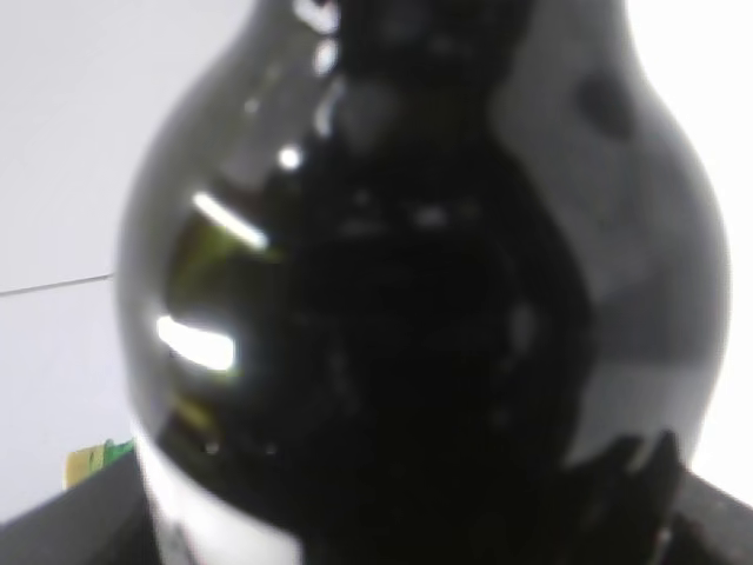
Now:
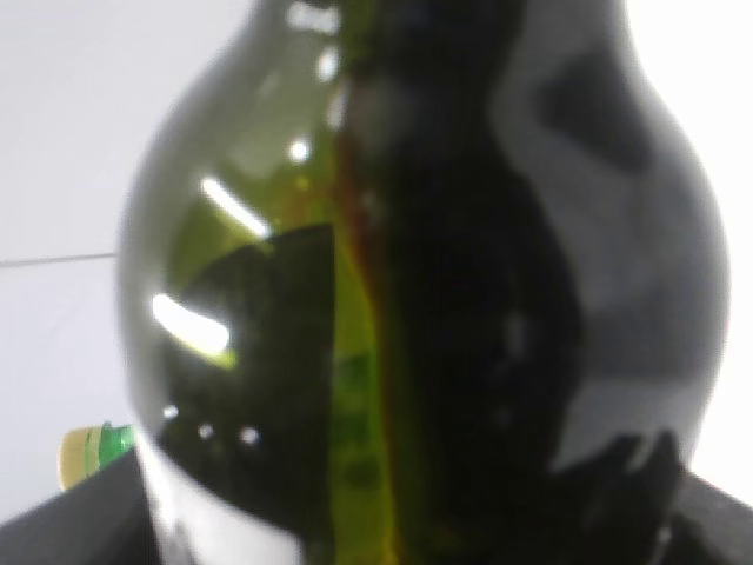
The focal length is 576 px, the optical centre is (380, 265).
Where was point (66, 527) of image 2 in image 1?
on the gripper
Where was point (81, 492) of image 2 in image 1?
on the gripper
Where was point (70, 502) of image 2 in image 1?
on the gripper
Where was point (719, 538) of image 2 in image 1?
on the gripper
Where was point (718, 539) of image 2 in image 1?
on the gripper
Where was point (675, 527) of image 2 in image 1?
on the gripper
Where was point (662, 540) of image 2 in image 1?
on the gripper
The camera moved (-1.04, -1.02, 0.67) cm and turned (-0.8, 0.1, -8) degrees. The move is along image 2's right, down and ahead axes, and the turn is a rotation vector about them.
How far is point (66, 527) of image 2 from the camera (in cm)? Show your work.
Same point in image 1: it moves with the camera, so can't triangulate
Depth ≈ 6.7 cm
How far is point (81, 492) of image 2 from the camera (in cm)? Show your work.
Same point in image 1: it moves with the camera, so can't triangulate
Depth ≈ 7.6 cm
